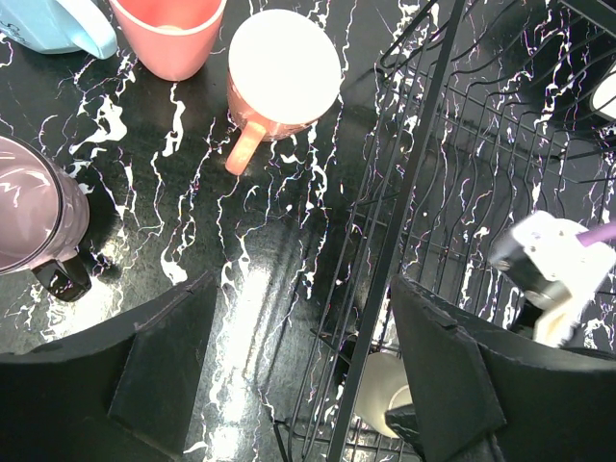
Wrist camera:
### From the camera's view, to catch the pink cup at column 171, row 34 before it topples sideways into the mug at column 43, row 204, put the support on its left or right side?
left

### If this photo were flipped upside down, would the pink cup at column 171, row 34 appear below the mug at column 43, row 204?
yes

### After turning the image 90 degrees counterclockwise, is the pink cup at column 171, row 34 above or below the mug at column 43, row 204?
above

